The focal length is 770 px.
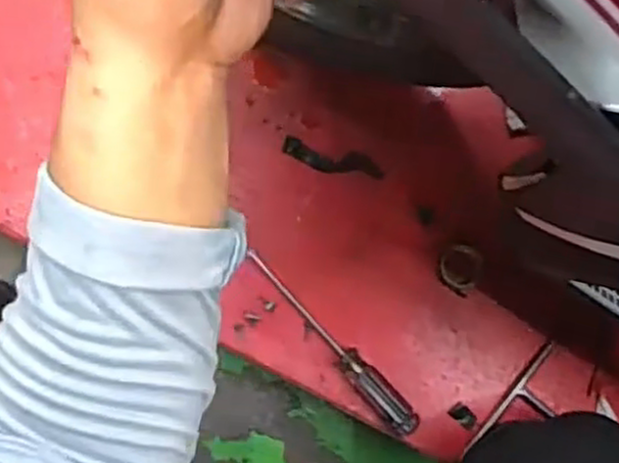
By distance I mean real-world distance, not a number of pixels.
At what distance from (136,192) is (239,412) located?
26.44 inches

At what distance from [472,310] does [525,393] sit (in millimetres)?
103

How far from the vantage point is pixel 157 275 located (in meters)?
0.308

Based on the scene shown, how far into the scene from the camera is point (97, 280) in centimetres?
29.9

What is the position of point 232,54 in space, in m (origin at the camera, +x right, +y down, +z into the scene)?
(-0.027, -0.063, 0.278)

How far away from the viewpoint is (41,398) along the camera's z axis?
329 mm

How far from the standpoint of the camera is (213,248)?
0.318 meters

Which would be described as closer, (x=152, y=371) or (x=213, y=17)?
(x=213, y=17)

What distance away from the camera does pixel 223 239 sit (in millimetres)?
323

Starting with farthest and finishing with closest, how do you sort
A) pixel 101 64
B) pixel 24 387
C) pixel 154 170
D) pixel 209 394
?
pixel 209 394
pixel 24 387
pixel 154 170
pixel 101 64

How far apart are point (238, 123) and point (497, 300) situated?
32.7 cm

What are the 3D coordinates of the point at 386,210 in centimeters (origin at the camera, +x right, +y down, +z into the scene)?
(7.9, -2.1, 79.0)

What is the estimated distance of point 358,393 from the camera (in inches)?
29.98

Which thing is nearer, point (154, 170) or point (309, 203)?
point (154, 170)

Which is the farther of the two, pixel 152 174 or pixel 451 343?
pixel 451 343

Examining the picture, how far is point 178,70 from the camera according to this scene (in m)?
0.266

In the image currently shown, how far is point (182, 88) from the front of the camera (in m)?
0.272

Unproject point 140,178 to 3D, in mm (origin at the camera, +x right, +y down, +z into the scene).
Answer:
(-61, -19, 283)

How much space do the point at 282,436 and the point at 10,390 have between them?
0.609 meters

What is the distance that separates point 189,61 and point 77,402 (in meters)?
0.157

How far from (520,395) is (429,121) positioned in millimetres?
300

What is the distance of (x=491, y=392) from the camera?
787mm

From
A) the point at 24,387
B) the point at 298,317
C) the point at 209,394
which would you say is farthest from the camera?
the point at 298,317
